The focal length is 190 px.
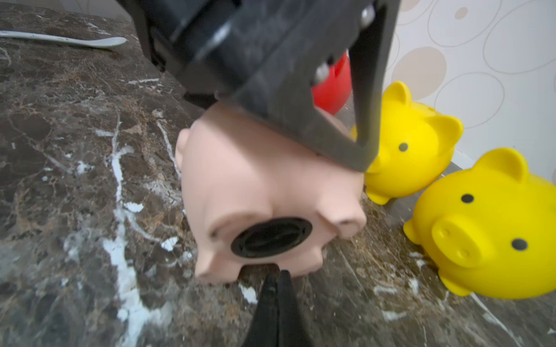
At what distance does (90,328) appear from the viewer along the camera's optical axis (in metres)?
0.097

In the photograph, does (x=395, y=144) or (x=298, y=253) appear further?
(x=395, y=144)

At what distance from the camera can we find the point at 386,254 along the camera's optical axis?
187mm

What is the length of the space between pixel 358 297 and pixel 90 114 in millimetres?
285

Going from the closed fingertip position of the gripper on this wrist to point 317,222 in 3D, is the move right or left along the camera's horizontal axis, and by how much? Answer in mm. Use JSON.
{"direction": "right", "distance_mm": 19}

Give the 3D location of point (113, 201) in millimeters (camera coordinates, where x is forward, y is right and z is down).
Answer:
(141, -119, 19)

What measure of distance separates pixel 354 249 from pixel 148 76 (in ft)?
1.055

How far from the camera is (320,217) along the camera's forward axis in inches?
3.64

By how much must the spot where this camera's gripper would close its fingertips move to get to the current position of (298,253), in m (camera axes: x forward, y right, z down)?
(0.019, 0.012, -0.007)

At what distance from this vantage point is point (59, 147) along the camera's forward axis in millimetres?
156

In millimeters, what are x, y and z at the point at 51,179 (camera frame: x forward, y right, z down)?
(138, -160, 4)

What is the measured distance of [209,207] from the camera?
0.076m

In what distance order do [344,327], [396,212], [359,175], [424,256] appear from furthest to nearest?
[396,212] > [424,256] > [344,327] > [359,175]

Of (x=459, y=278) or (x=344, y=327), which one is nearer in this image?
(x=344, y=327)

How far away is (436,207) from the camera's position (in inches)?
6.67

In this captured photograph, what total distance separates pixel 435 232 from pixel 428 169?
5.3cm

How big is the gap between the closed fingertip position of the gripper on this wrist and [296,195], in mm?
44

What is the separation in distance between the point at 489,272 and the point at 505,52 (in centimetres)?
43.8

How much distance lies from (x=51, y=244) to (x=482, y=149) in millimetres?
642

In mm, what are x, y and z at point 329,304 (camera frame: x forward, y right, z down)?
(140, 38, 89)

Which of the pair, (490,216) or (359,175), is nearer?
(359,175)

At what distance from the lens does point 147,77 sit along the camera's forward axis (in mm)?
263

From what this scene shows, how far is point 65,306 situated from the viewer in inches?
3.90

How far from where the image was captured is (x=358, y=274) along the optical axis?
163mm

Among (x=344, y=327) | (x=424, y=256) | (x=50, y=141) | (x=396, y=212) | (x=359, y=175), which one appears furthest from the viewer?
(x=396, y=212)

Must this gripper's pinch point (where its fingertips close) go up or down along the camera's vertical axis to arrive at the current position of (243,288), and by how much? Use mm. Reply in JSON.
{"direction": "down", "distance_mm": 21}

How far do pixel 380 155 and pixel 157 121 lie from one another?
23.4 cm
